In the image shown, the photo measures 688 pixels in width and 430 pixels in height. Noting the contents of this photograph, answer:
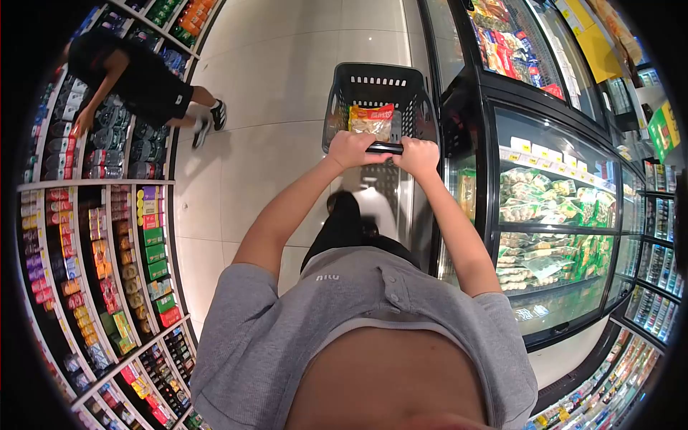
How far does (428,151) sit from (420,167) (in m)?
0.038

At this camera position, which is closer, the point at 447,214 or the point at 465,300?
the point at 465,300

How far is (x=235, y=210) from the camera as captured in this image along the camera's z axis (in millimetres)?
1262

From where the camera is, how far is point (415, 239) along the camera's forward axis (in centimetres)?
124.1

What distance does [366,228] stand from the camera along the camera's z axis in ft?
4.025

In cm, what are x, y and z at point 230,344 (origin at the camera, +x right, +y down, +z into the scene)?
(-10.5, 10.3, 14.7)

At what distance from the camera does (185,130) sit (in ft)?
3.683

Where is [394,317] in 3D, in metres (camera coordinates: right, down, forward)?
(0.042, 0.096, 0.209)

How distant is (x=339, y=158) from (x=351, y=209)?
0.552 m

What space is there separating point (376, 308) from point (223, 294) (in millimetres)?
167

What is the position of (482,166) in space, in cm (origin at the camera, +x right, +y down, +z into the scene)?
(32.8, -14.6, 47.8)

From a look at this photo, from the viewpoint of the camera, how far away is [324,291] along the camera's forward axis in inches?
8.71

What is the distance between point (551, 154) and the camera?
484mm

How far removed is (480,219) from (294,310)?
496mm

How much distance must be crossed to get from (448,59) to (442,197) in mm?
748

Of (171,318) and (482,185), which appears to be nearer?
(482,185)

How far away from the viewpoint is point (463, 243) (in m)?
0.347

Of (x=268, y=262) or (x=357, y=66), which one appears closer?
(x=268, y=262)

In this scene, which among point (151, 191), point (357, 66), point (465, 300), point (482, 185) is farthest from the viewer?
point (151, 191)

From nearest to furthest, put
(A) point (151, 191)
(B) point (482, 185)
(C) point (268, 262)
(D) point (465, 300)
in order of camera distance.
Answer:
(D) point (465, 300) → (C) point (268, 262) → (B) point (482, 185) → (A) point (151, 191)

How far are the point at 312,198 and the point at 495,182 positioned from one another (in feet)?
1.455

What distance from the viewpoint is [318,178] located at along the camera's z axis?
0.414 meters

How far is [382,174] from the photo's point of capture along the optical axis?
4.072 ft
